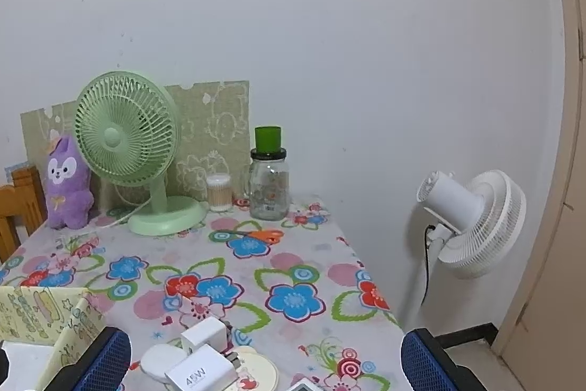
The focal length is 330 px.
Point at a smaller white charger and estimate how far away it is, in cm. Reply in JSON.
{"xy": [205, 334], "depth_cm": 33.4}
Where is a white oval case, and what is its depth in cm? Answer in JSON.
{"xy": [157, 360], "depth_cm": 32.4}
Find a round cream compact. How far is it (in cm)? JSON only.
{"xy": [252, 383], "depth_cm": 30.8}
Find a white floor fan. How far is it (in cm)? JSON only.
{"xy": [475, 219], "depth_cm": 64.9}
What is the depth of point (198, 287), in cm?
46.9
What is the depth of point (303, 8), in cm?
60.0
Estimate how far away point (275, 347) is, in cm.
36.3
